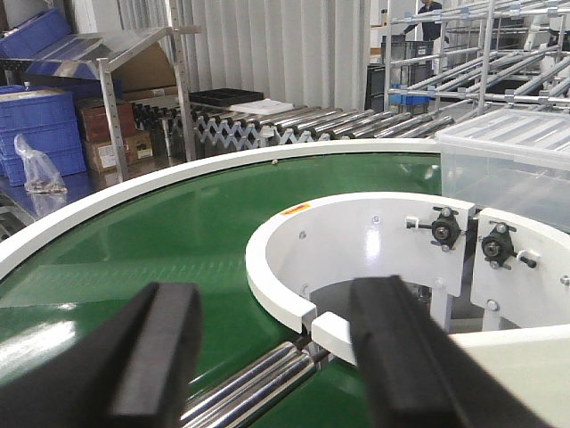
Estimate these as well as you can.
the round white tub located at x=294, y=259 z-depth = 103.3 centimeters
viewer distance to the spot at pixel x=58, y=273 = 90.9 centimeters
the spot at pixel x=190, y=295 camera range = 11.8 centimeters
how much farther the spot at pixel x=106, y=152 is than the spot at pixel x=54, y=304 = 197.1 centimeters
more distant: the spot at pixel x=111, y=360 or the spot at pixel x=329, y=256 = the spot at pixel x=329, y=256
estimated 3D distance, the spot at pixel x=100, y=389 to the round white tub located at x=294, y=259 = 96.4 centimeters
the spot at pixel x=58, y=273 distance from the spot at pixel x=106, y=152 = 200.5 centimeters
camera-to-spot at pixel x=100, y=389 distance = 8.0 centimeters
